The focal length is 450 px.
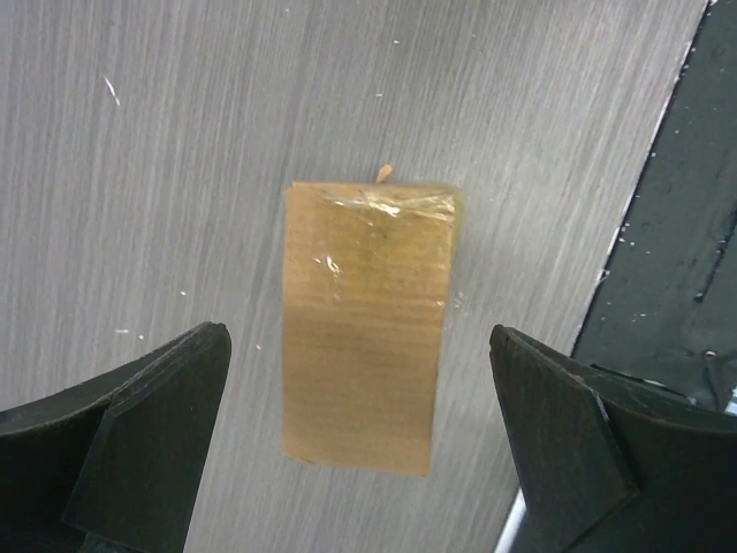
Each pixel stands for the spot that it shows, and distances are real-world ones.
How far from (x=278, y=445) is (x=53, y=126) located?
307 mm

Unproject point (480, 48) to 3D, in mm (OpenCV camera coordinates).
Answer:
(71, -146, 285)

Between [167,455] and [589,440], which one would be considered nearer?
[589,440]

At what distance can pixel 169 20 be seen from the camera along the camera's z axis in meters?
0.319

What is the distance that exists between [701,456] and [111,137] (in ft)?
1.296

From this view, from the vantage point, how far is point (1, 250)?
1.238ft

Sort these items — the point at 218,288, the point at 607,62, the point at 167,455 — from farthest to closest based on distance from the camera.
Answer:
the point at 218,288, the point at 607,62, the point at 167,455

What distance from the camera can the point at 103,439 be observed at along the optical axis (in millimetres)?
81

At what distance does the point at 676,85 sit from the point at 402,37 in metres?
0.170

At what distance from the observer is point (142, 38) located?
1.067 ft

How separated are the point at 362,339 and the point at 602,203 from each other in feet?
0.731

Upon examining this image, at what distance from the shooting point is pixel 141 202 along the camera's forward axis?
1.138ft

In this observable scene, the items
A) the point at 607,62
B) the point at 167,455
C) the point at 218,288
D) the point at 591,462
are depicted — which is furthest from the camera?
the point at 218,288

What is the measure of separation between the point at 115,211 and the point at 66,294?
0.287 feet

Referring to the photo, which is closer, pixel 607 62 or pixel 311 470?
pixel 607 62

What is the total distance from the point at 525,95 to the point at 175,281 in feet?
0.937

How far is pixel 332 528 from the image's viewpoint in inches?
14.32

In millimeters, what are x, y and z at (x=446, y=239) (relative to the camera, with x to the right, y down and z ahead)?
(22, -11, 129)

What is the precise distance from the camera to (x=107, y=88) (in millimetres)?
336

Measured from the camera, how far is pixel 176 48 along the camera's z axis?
32.2 cm

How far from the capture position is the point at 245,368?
35.3cm

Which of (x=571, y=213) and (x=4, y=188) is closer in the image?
(x=571, y=213)

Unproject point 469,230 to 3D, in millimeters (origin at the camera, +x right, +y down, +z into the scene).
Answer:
(67, -32, 306)
